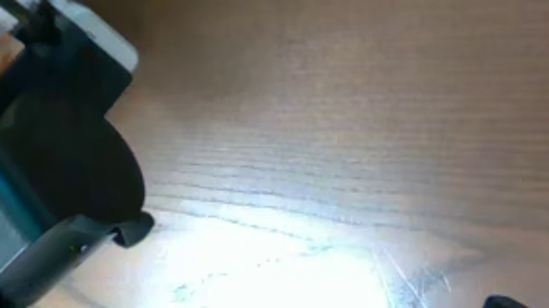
- point [232, 83] z-depth: 40 cm.
- depth to point [264, 133]: 40 cm.
- estimated depth of point [401, 305]: 40 cm.
- extra depth of point [214, 164] over point [79, 18]: 13 cm.
- Distance (point [79, 18], point [522, 185]): 26 cm.
- Euclidean point [214, 164]–point [264, 133]: 4 cm.
- true distance point [147, 168] to point [232, 83]: 8 cm.
- depth to point [522, 185]: 38 cm.
